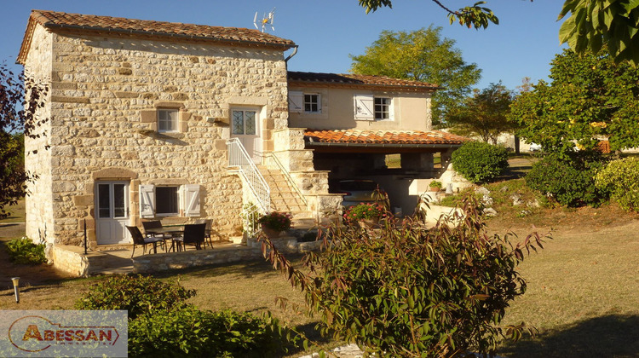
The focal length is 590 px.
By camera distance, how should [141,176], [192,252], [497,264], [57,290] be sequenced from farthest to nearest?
[141,176]
[192,252]
[57,290]
[497,264]

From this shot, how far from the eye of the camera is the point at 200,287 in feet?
31.6

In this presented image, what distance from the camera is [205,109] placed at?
51.4ft

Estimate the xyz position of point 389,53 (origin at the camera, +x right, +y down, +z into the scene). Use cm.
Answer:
(384, -686, 3195)

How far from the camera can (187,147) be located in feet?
50.6

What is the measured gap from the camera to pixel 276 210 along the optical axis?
552 inches

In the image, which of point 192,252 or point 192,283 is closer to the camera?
point 192,283

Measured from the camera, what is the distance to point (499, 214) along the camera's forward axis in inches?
655

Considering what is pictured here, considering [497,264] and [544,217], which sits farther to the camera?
[544,217]

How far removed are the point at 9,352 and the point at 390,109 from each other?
664 inches

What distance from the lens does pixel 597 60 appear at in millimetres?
16516

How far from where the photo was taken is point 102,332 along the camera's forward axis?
15.0ft

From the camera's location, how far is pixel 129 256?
519 inches

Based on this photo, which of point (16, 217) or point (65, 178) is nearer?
point (65, 178)

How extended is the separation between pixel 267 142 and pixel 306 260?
12.6m

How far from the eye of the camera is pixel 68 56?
1411 cm

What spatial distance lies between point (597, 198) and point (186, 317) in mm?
14260

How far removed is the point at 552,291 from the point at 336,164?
587 inches

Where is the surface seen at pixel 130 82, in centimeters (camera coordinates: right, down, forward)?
(-478, -245, 1484)

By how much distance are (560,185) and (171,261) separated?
34.8 feet

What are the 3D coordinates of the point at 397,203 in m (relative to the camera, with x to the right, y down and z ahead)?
(2.74, 0.85, 20.56)

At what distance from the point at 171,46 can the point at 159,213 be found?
4383mm

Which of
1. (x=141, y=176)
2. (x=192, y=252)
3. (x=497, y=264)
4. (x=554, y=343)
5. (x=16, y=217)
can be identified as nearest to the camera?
(x=497, y=264)
